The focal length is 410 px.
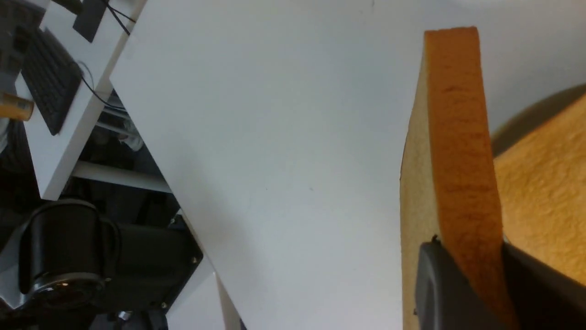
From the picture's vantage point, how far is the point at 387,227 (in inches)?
12.35

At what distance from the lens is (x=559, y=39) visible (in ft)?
0.86

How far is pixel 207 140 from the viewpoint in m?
0.50

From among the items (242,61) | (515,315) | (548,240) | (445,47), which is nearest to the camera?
(515,315)

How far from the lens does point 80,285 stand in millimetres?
370

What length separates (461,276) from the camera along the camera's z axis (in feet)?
0.29

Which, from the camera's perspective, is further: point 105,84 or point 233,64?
point 105,84

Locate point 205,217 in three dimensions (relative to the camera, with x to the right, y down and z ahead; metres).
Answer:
(-0.109, 0.051, 0.469)

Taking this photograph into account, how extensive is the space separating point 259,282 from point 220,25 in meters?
0.33

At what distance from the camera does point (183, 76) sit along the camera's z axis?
1.854ft

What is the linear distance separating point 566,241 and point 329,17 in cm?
28.3

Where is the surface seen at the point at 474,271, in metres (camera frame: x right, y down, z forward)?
(0.039, 0.022, 0.095)

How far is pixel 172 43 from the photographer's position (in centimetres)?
60.5

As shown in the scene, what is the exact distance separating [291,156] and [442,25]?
17.1 cm

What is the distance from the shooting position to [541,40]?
26.9cm

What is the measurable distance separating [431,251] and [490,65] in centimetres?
23.1

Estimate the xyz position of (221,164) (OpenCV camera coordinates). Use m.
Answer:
(-0.090, -0.009, 0.469)

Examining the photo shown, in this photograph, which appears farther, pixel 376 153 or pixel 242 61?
pixel 242 61

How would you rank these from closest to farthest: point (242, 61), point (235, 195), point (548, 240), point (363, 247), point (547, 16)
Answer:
1. point (548, 240)
2. point (547, 16)
3. point (363, 247)
4. point (235, 195)
5. point (242, 61)

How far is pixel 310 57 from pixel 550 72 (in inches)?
8.42

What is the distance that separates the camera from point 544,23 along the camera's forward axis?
0.887 feet

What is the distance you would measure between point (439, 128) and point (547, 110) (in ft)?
0.62
